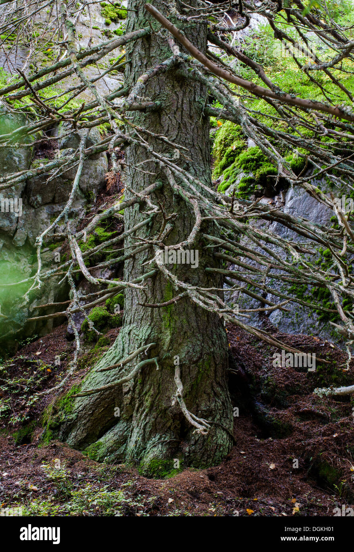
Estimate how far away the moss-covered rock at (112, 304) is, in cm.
552.0
